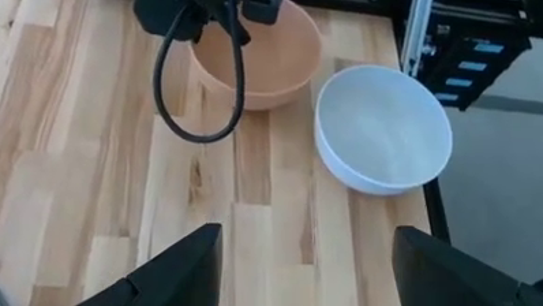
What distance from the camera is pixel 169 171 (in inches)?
18.50

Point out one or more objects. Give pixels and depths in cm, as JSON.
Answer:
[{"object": "bowl", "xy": [255, 58], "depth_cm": 55.6}]

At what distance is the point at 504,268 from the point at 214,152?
1.272 metres

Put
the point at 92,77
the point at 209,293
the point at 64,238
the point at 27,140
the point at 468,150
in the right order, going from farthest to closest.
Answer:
1. the point at 468,150
2. the point at 92,77
3. the point at 27,140
4. the point at 64,238
5. the point at 209,293

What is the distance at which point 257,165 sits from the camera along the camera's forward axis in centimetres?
49.1

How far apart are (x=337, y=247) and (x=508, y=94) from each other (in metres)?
1.642

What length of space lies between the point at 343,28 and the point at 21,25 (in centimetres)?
40.8

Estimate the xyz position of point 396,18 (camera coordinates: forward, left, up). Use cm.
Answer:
(63.7, -17.9, 19.2)

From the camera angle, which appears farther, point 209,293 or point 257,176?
point 257,176

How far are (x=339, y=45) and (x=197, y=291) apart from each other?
0.559 metres

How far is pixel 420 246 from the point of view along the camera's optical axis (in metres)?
0.090

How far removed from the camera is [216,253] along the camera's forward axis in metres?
0.097

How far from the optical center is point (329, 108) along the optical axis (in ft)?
1.651

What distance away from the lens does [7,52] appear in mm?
506

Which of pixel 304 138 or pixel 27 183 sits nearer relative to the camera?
pixel 27 183

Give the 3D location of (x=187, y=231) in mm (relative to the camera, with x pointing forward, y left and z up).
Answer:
(441, 84, -79)

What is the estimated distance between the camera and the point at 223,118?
51.4cm

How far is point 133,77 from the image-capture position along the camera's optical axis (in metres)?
0.519
